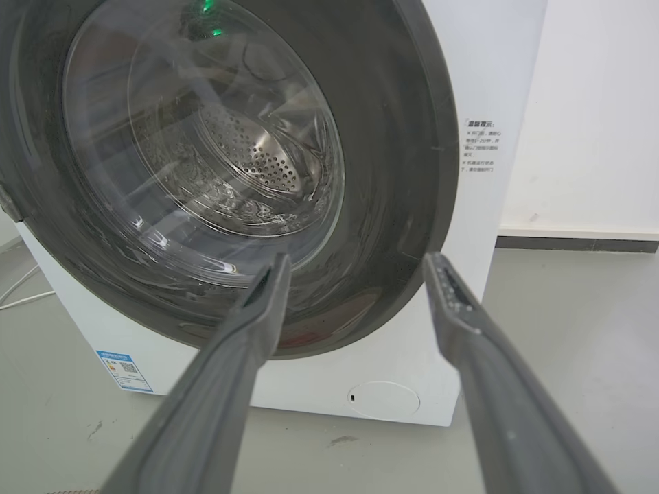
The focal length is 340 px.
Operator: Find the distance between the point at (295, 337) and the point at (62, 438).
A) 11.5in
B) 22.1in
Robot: B
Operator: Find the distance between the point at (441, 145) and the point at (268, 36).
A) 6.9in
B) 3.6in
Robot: A
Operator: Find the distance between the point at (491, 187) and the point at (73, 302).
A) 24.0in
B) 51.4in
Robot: A
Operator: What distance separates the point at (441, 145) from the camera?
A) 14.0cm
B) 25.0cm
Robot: B
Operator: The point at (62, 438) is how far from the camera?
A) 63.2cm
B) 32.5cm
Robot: A
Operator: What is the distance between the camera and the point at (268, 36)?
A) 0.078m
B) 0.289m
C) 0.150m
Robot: B
